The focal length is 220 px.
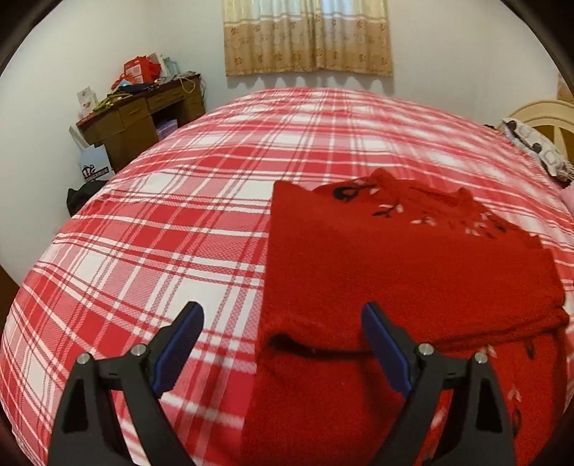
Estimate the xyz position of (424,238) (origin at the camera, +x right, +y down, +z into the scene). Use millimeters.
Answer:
(131, -6, 170)

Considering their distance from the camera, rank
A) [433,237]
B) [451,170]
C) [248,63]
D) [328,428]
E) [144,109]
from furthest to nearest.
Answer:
[248,63] → [144,109] → [451,170] → [433,237] → [328,428]

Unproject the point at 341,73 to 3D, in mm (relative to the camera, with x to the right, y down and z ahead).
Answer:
(519, -1447, 1389)

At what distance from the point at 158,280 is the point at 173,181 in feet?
0.585

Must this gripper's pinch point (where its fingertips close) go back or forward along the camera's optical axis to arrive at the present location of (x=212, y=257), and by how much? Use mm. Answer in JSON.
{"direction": "forward", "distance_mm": 62}

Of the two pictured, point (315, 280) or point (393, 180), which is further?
point (393, 180)

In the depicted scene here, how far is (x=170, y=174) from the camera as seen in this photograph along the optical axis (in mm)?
302

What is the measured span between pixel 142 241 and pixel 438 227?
0.322 meters

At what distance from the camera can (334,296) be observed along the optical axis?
0.137m

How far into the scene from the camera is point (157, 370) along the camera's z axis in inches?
2.37

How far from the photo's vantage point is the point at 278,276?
0.152 meters

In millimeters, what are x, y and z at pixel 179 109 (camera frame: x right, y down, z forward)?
(-907, -1223, 1562)

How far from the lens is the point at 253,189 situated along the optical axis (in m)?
0.267

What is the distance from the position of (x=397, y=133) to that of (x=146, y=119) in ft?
5.245

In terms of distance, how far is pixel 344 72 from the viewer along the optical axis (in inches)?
54.12

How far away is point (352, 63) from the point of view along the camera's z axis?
1.254m

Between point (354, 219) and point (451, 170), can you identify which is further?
point (451, 170)

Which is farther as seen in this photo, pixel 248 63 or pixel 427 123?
pixel 248 63

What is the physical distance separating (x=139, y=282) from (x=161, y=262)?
0.030m

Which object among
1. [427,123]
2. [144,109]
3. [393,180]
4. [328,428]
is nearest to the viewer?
[328,428]

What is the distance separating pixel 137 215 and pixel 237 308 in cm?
19.7

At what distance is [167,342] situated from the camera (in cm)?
7.4

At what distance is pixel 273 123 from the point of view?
446 millimetres

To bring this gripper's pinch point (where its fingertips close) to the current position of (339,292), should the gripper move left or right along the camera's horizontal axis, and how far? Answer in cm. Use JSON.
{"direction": "right", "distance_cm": 3.9}

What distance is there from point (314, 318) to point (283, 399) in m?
0.053

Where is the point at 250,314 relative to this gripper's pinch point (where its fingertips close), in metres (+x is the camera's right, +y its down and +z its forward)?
(-0.021, 0.016, 0.023)

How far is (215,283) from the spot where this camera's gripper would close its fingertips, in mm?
69
